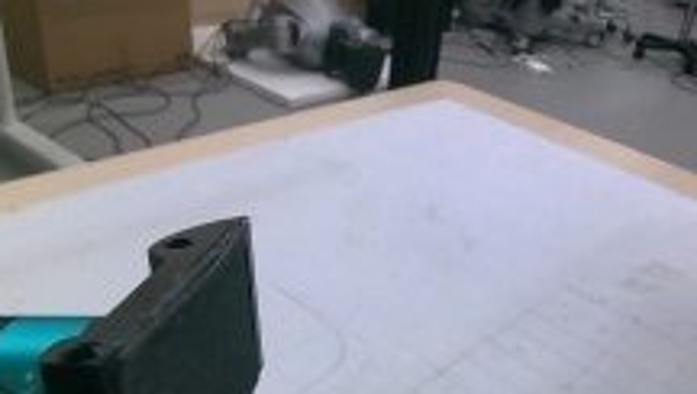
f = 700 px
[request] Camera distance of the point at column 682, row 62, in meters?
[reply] 3.584 m
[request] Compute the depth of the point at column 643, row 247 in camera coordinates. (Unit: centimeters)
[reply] 45.1 cm
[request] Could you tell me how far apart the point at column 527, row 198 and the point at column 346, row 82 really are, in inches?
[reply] 86.0 in
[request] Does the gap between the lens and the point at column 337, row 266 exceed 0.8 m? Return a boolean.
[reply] false
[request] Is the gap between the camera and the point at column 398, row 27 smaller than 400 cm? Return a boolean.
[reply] true
